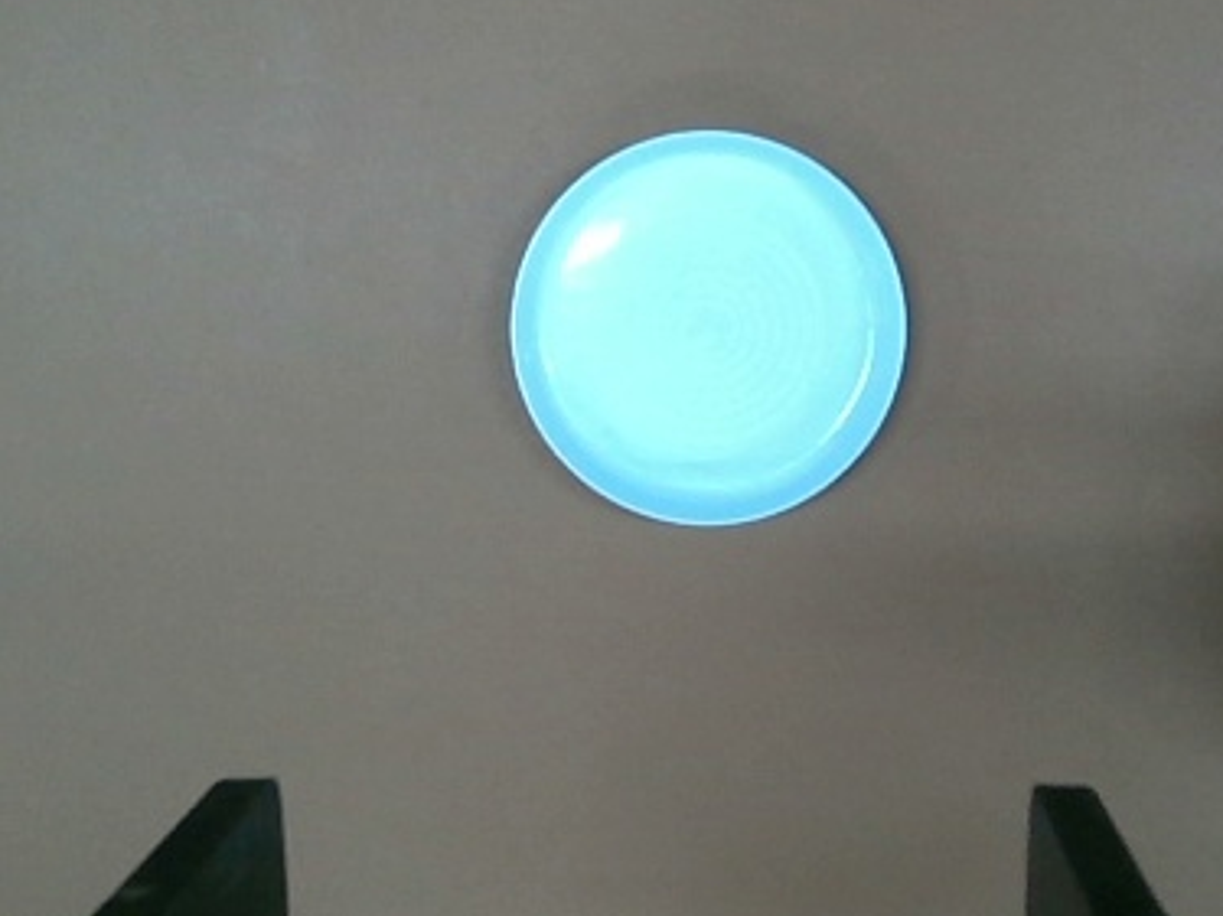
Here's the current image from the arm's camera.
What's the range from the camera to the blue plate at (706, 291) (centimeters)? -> approximately 60.7 centimeters
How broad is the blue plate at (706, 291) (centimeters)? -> approximately 18.5 centimeters
